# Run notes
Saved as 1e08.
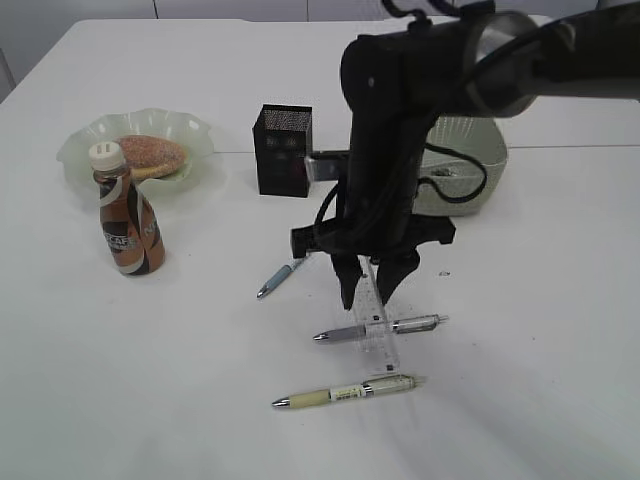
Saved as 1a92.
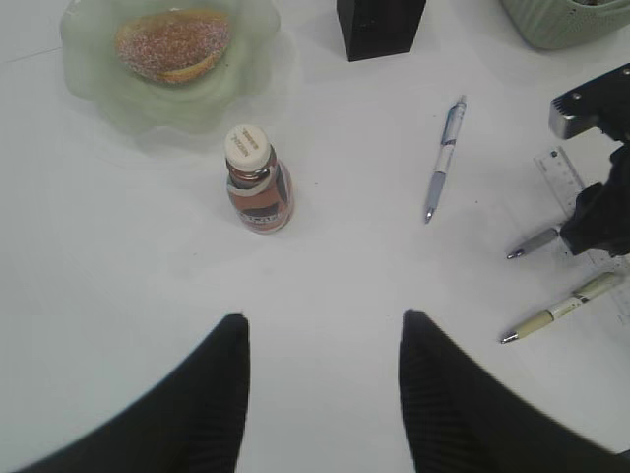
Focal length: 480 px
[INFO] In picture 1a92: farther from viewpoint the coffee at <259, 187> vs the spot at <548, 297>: the spot at <548, 297>
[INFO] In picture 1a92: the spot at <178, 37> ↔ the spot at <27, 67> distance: 19cm
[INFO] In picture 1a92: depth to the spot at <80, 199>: 50cm
